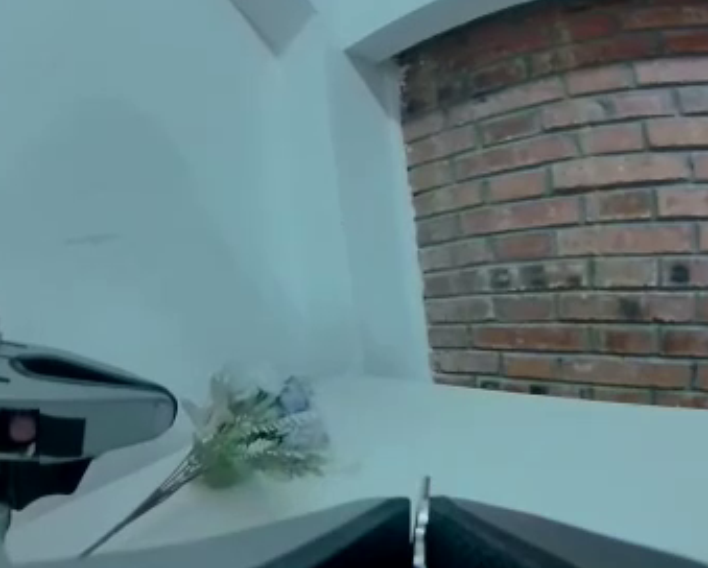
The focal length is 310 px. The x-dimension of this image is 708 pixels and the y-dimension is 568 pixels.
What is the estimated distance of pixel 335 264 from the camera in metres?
0.59

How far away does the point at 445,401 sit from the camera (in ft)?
1.30

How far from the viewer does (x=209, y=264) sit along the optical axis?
551 millimetres

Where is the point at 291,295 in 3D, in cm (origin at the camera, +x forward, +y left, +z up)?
(66.1, 13.0, -2.2)

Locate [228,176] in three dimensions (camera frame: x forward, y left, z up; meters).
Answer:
(0.592, 0.236, 0.204)

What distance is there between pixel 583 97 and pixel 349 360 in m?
0.65

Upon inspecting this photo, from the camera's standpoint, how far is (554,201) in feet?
1.63

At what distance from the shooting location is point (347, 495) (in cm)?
24.3

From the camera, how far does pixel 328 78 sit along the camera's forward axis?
1.913 ft

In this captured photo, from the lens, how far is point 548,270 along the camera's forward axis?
0.51 metres

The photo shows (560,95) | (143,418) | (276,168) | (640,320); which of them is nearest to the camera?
(143,418)

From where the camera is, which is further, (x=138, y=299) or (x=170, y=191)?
(x=170, y=191)

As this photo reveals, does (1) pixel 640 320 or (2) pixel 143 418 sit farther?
(1) pixel 640 320

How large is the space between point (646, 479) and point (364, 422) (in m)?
0.32

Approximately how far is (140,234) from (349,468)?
1.523ft

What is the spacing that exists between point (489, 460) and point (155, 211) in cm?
58.8

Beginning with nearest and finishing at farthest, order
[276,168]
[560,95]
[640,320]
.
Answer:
[640,320], [560,95], [276,168]

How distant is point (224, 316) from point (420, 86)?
0.63 m

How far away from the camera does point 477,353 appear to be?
621 mm

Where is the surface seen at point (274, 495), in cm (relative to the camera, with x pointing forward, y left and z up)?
(26.1, 8.4, -19.8)

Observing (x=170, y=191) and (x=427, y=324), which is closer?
(x=170, y=191)

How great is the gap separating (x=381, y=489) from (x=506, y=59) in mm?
746

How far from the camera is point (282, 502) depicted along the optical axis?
0.25 metres
